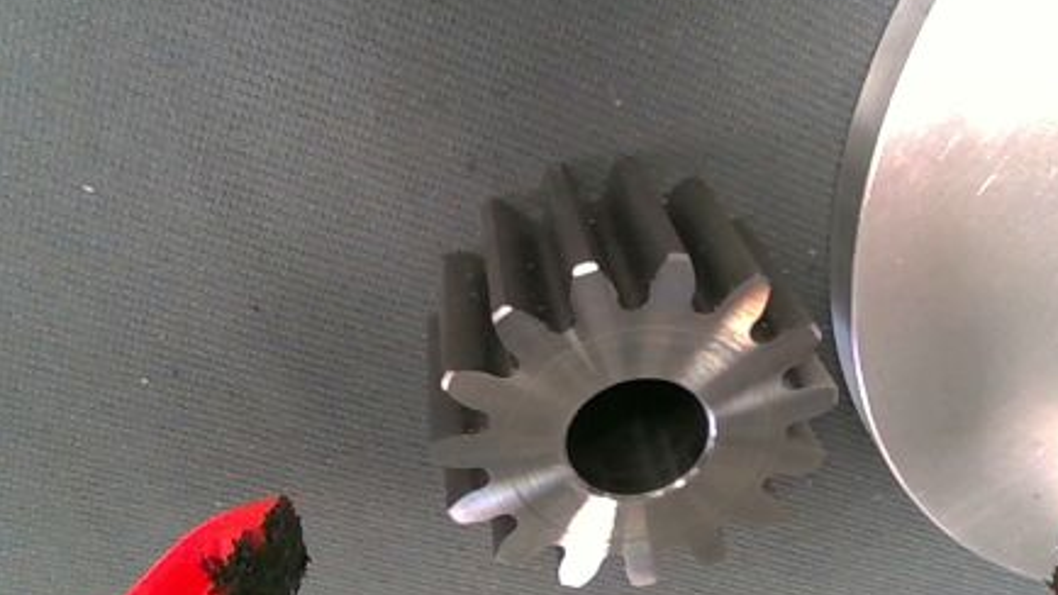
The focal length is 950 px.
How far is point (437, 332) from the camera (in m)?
0.10
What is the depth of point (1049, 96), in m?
0.10
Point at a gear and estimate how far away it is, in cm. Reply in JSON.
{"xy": [630, 374], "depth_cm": 9.4}
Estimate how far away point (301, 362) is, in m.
0.12
